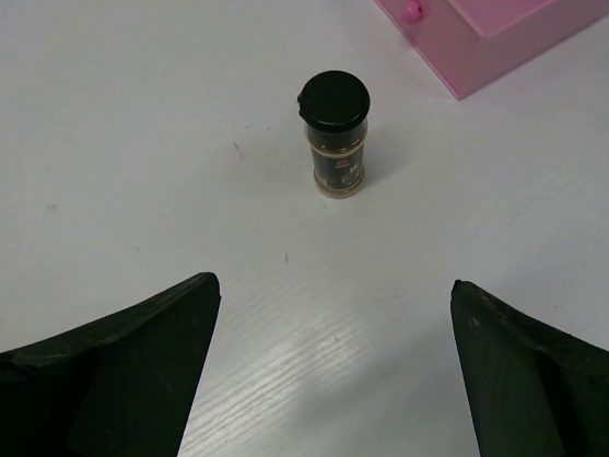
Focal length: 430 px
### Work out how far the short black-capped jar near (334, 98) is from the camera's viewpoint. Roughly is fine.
~10 inches

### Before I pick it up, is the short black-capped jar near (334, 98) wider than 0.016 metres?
yes

